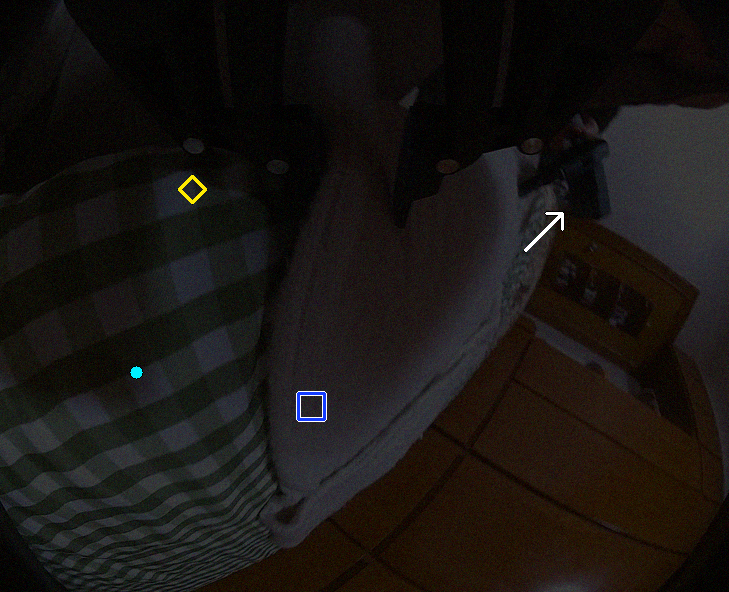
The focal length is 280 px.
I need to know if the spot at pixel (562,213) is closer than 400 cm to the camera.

Yes

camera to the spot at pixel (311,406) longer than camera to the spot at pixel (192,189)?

Yes

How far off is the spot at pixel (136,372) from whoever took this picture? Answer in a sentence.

The estimated depth of the spot at pixel (136,372) from the camera is 6.7 cm.

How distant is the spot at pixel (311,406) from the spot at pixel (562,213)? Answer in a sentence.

The segment joining the spot at pixel (562,213) and the spot at pixel (311,406) has a length of 249.3 cm.

